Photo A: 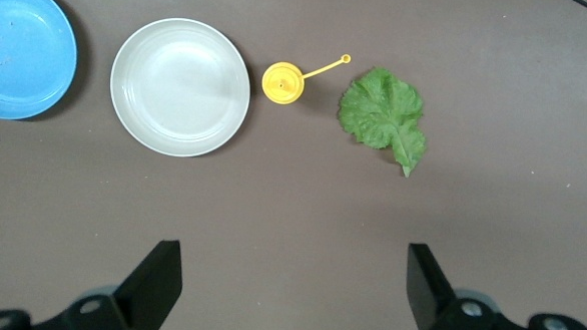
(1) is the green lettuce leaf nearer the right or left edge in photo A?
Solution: Right.
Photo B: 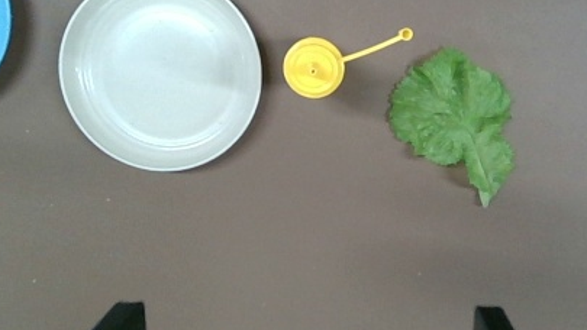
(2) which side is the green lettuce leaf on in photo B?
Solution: Right.
